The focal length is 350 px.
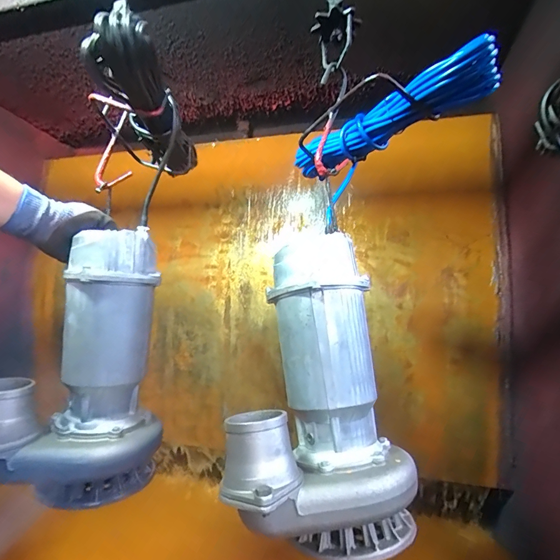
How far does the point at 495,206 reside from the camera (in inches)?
44.45

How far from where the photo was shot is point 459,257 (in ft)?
3.658

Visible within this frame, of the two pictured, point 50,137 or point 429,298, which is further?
point 50,137

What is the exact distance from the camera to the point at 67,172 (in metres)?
1.707

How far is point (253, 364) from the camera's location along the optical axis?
4.246ft

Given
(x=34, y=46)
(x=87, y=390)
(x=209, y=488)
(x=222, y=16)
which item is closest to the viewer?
(x=87, y=390)

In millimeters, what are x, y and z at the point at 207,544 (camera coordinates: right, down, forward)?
(-243, 893, 1184)

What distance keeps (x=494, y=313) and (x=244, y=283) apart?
838 mm

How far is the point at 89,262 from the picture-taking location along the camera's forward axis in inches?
19.48

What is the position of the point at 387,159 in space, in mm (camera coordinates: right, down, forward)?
(359, -403, 1178)

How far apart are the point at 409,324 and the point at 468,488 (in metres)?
0.562

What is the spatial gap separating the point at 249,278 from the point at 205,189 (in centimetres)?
44.9

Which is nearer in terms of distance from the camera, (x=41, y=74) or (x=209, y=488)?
(x=41, y=74)

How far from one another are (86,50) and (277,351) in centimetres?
103.1

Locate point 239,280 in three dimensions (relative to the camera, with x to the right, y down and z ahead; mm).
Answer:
(-154, 1, 1322)

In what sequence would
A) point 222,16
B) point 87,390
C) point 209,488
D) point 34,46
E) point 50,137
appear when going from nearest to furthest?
point 87,390 < point 222,16 < point 34,46 < point 209,488 < point 50,137

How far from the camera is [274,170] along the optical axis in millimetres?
1422

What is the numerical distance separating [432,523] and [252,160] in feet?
5.090

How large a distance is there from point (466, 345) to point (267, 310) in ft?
2.183

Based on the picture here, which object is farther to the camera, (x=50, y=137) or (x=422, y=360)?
(x=50, y=137)

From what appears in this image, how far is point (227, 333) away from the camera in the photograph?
1.326 metres

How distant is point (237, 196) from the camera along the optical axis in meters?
1.399

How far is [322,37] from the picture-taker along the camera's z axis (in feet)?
1.812
